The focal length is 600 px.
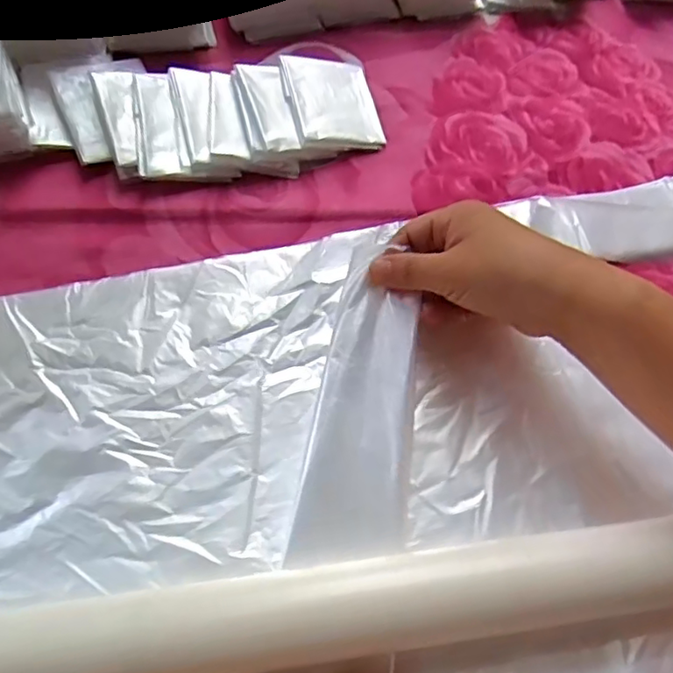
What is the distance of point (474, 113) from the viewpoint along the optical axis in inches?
17.68

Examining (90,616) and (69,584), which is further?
(69,584)

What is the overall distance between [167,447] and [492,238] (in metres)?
0.202

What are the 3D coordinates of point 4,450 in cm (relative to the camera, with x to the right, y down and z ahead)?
(-17.3, 6.0, 31.2)

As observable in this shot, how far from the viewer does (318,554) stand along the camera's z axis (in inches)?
11.73

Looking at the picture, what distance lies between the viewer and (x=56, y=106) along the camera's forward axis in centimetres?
41.2

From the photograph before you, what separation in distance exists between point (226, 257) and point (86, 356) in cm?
10.1

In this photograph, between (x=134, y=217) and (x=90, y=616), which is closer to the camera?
(x=90, y=616)

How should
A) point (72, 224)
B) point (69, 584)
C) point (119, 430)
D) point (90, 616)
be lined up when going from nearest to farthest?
point (90, 616), point (69, 584), point (119, 430), point (72, 224)

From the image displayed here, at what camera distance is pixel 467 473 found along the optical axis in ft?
1.054

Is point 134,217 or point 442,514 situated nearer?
point 442,514

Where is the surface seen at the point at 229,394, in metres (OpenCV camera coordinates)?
(-0.060, 0.033, 0.333)

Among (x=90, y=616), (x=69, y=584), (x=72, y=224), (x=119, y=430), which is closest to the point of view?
(x=90, y=616)

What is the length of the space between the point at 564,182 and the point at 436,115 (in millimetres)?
106

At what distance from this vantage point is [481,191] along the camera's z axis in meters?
0.415

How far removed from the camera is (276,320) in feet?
1.167

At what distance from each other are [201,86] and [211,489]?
11.15 inches

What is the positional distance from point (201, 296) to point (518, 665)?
0.256 metres

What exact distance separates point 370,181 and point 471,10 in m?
0.206

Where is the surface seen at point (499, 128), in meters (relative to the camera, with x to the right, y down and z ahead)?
(0.121, -0.154, 0.443)

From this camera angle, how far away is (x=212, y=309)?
0.355 meters

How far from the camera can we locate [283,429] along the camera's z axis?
32.6cm

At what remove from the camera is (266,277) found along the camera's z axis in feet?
1.204
